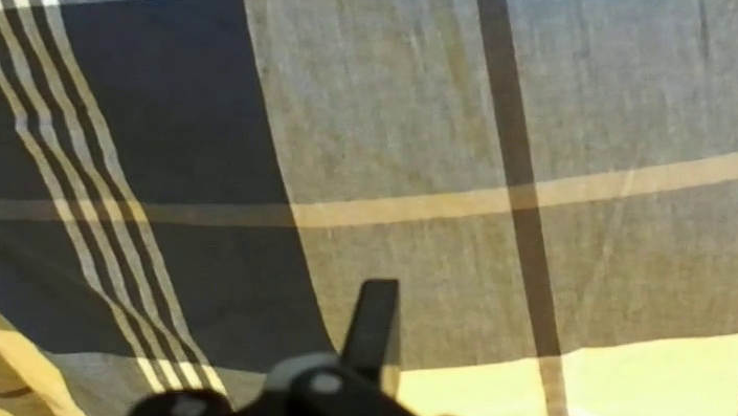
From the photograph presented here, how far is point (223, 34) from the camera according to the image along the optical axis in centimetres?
26.7

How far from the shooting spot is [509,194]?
0.27m

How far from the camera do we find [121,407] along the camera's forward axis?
1.310ft

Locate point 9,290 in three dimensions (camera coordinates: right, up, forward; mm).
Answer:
(-156, -37, 357)

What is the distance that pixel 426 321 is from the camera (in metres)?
0.30

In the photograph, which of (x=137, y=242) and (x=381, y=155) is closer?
(x=381, y=155)

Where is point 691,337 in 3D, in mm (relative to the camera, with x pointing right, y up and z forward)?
(125, -50, 285)

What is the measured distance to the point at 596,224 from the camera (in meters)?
0.27

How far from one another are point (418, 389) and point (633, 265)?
0.10 metres

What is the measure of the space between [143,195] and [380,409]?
0.733ft

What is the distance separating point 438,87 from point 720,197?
4.15 inches

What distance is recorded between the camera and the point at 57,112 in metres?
0.29

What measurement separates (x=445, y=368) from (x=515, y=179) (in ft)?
0.29

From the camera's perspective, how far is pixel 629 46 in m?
0.24

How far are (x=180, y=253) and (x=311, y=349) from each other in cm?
6.8

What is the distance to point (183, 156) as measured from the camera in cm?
29.4

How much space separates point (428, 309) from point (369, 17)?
11.3 cm

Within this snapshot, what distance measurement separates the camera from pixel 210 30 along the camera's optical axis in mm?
267

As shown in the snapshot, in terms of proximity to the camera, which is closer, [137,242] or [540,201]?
[540,201]

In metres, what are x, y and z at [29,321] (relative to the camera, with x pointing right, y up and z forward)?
(-0.153, -0.052, 0.369)
